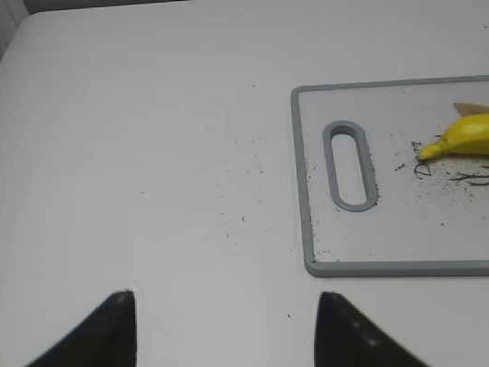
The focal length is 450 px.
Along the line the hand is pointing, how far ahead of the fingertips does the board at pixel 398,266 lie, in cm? around 21.7 cm
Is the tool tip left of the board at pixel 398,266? yes
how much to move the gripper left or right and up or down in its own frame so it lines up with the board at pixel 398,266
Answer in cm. 13.9 cm to the right and 9.7 cm down
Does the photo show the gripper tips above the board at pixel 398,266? no
